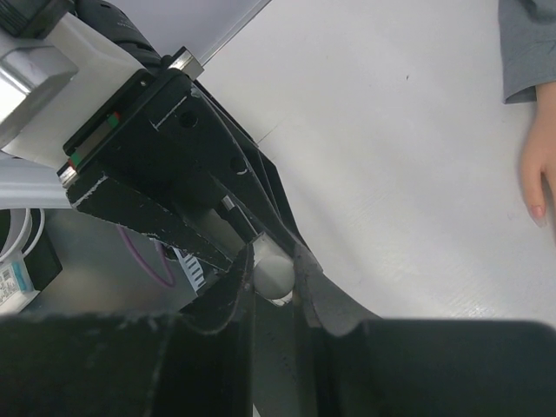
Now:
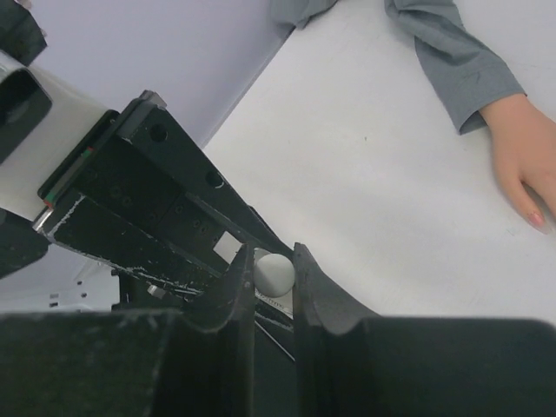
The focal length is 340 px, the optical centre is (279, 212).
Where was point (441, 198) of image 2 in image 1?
[460, 165]
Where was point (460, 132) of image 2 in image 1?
[506, 101]
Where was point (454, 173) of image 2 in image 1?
[482, 143]
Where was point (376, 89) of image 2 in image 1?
[438, 22]
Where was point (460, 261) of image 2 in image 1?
[454, 229]
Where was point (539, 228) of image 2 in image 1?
[535, 220]
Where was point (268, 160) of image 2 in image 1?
[301, 71]
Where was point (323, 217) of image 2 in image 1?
[341, 150]
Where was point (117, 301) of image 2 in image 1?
hidden
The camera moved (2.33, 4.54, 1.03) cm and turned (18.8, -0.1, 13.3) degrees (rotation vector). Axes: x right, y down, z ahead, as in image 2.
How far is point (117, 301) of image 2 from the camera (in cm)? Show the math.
Same point in image 1: hidden, so can't triangulate
Estimated depth ≈ 37.4 cm
